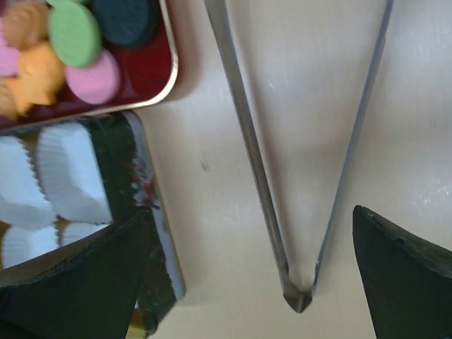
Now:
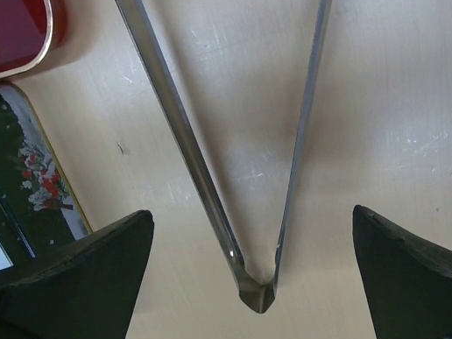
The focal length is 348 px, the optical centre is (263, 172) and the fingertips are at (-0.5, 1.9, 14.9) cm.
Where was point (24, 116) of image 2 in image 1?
[138, 136]
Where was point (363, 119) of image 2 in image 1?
[397, 160]
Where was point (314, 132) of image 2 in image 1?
[357, 168]
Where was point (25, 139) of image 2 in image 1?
[137, 152]
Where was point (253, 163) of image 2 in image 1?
[306, 188]
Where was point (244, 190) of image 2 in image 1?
[297, 209]
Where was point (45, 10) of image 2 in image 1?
[171, 63]
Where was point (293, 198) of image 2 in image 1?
[335, 220]
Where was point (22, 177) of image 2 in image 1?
[132, 179]
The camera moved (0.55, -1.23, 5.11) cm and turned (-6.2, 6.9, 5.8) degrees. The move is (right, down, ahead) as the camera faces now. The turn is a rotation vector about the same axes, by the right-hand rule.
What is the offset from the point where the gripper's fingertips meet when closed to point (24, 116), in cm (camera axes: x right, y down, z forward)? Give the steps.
Match in image 1: (138, 136)
Lens distortion: small
Without the rotation = (138, 136) rotated by (6.2, -6.9, -5.8) degrees = (81, 110)
Shift in x = 81 - 24 = 57 px
Pixels from centre = 81 - 263 = -182 px
Depth = (focal length * move right - pixels from centre * move ahead) / shift = (348 * 0.55 - (-182) * 5.11) / 57 = (191.4 - (-930.02)) / 57 = 1121.42 / 57 = 19.7 cm
Right of the camera ≈ -13.8 cm
Down from the camera ≈ -3.2 cm
Offset = (right, down, depth) - fingertips = (-13.8, -3.2, 19.7) - (-0.5, 1.9, 14.9) = (-13.3, -5.1, 4.8) cm
Is that point where the fingertips would close? no
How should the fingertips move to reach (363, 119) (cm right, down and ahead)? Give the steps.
Match in image 1: (397, 160)
Lens distortion: small, but the parallax is too slight for a reliable depth
Depth by eye ≈ 17.7 cm
Right of the camera = (x - centre x) * depth / focal length = (363 - 263) * 17.7 / 348 = 5.1 cm
Down from the camera = (y - centre y) * depth / focal length = (119 - 172) * 17.7 / 348 = -2.7 cm
Offset = (right, down, depth) - fingertips = (5.1, -2.7, 17.7) - (-0.5, 1.9, 14.9) = (5.6, -4.6, 2.8) cm
Is that point where the fingertips would close? no
